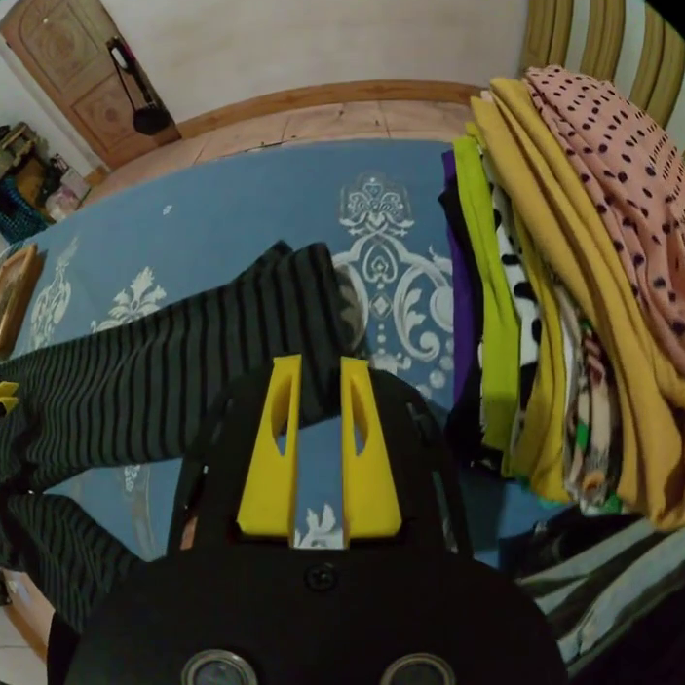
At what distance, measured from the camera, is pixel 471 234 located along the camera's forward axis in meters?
0.244

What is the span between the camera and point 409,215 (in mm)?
368

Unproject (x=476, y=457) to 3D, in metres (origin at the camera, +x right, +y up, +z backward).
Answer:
(0.117, -0.095, -0.205)

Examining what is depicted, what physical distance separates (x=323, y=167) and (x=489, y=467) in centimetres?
49.2

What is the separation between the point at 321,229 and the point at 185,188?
1.120 feet

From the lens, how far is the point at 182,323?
321mm

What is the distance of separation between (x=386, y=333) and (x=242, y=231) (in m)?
0.274

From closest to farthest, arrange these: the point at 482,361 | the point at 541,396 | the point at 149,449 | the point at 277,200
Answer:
the point at 541,396
the point at 482,361
the point at 149,449
the point at 277,200

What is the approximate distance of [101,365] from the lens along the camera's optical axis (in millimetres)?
321

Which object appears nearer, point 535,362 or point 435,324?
point 535,362

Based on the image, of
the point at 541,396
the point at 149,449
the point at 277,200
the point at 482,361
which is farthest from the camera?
the point at 277,200

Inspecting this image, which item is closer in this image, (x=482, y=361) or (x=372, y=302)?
(x=482, y=361)

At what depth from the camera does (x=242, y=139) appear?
1.491 m

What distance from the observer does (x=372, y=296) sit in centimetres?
32.9

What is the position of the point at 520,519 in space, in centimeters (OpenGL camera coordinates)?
(19.7, -18.3, -21.9)

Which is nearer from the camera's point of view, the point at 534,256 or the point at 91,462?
the point at 534,256

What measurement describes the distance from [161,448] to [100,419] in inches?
5.14

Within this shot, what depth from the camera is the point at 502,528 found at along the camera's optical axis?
219 mm

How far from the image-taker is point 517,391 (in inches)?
6.59

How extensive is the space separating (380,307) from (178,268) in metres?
0.324

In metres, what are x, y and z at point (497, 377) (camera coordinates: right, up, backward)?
(0.114, -0.023, -0.182)

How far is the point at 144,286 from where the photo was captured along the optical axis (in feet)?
1.270

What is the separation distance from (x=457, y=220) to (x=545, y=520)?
344 millimetres
